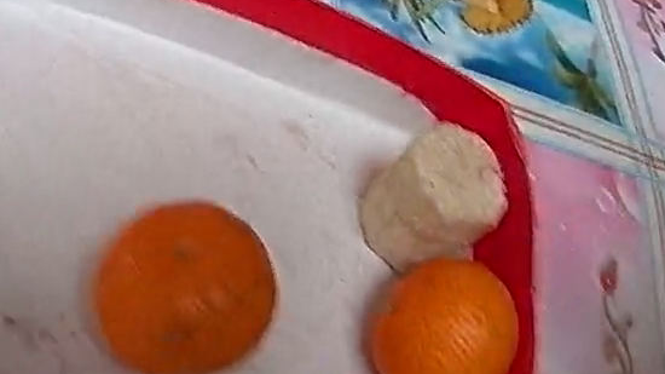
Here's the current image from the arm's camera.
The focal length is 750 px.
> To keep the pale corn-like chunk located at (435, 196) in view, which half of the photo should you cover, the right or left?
Left.
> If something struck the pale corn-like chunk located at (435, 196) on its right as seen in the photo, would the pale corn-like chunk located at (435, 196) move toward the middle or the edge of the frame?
The middle.
